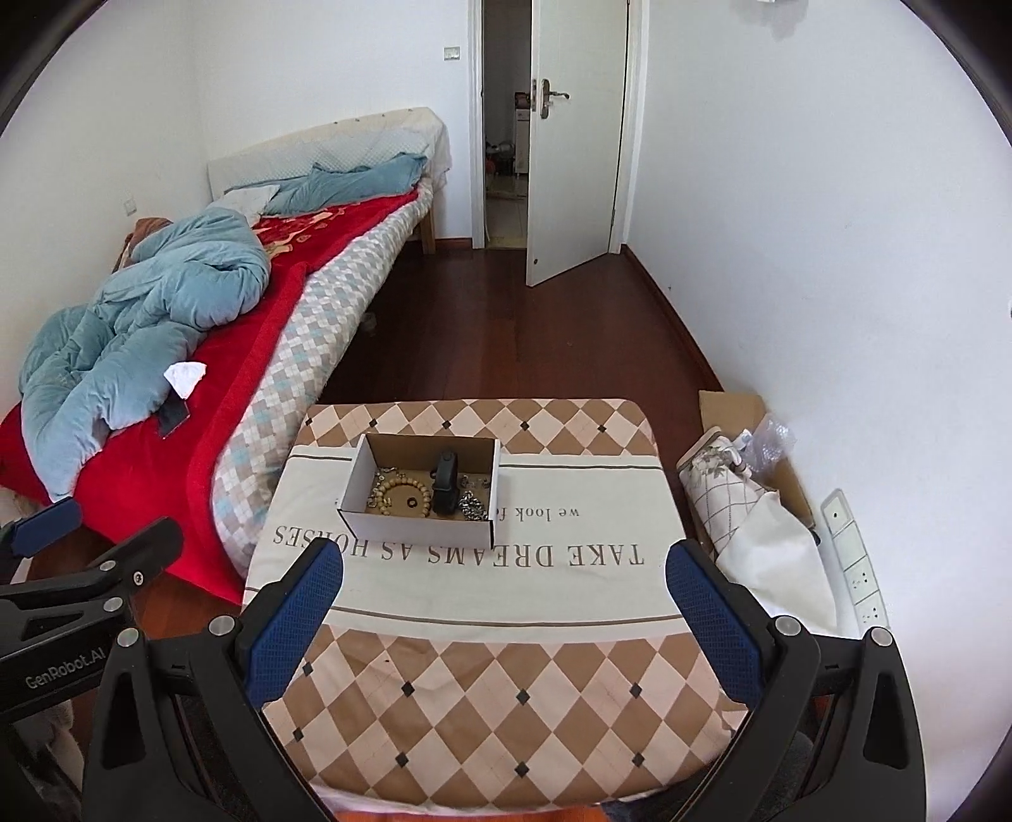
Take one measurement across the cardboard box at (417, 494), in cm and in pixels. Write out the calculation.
Real span ≈ 13.9 cm
Edges: (414, 544), (422, 436)
Span in the image = sqrt((422 - 414)^2 + (544 - 436)^2) = 108 px
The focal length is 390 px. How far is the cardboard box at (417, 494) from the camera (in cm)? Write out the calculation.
Depth = focal length * real span / span in the image = 390 * 13.9 / 108 = 50.2 cm
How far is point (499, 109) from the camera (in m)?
3.534
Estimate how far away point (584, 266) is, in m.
2.117
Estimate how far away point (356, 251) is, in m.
1.088
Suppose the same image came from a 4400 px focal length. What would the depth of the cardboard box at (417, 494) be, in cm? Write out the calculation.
Depth = focal length * real span / span in the image = 4400 * 13.9 / 108 = 566.3 cm
